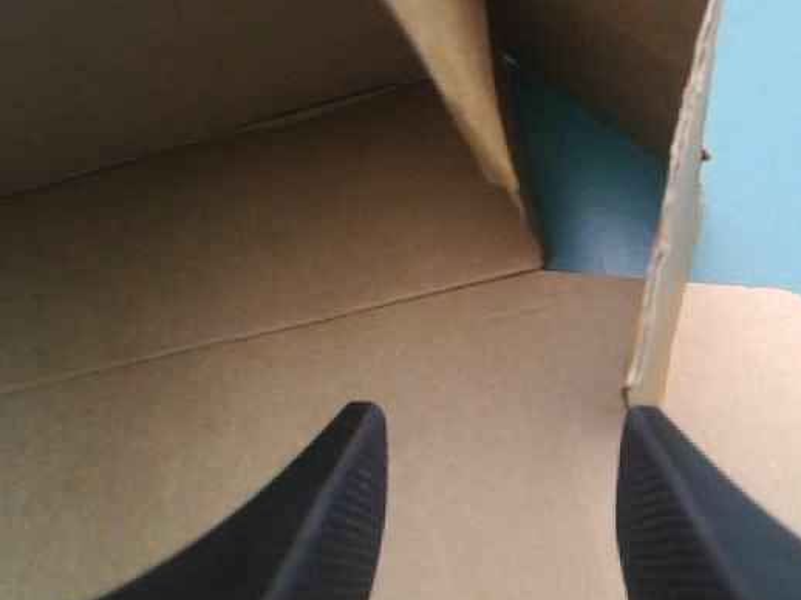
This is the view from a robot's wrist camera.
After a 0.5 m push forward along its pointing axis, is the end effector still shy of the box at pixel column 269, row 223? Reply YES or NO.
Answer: NO
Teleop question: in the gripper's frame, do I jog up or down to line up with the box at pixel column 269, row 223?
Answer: down
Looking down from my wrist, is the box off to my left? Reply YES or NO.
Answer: YES
